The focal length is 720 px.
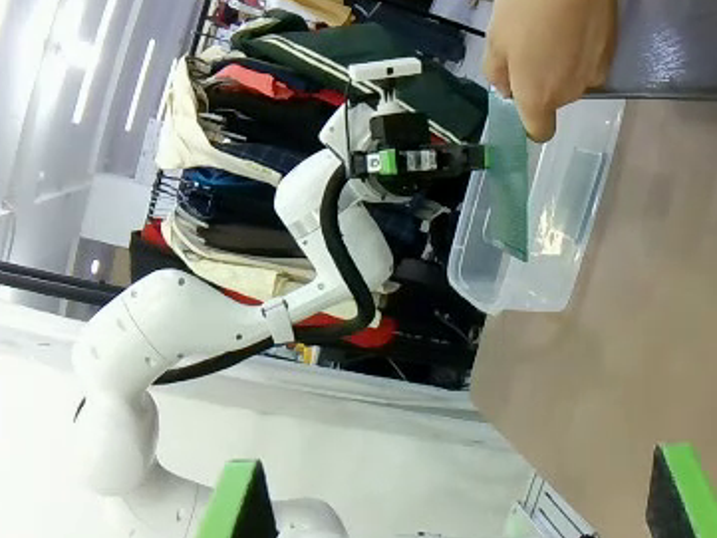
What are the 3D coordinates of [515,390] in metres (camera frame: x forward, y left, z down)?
(0.946, -0.210, 0.165)

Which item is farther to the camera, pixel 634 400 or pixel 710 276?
pixel 634 400

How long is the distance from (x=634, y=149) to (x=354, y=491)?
135.1cm

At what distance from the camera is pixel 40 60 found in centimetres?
376.0

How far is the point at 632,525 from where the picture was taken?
2.090 ft

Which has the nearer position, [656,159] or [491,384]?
[656,159]

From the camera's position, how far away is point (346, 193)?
846mm

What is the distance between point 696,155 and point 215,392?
4.789 feet

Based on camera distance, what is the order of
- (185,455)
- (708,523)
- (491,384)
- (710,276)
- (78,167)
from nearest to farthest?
(708,523)
(710,276)
(491,384)
(185,455)
(78,167)

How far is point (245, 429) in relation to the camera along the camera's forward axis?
1.806 meters

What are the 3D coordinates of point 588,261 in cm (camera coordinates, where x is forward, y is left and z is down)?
(83.3, -27.6, -0.9)

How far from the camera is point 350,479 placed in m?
1.860

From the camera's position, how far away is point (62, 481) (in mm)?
1392

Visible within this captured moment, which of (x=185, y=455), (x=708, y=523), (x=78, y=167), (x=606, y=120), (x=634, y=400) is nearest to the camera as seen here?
(x=708, y=523)

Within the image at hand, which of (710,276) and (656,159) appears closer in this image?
(710,276)

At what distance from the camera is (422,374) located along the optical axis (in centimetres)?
255.9

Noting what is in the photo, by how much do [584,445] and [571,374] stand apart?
3.87 inches

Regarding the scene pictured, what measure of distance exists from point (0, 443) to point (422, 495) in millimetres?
1102

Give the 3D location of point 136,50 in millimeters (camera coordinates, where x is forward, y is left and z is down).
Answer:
(5114, 1712, -1629)

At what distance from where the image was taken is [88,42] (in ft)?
14.127

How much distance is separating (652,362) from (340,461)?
1298 mm

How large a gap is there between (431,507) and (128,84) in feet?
14.525

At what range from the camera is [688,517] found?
0.344 ft
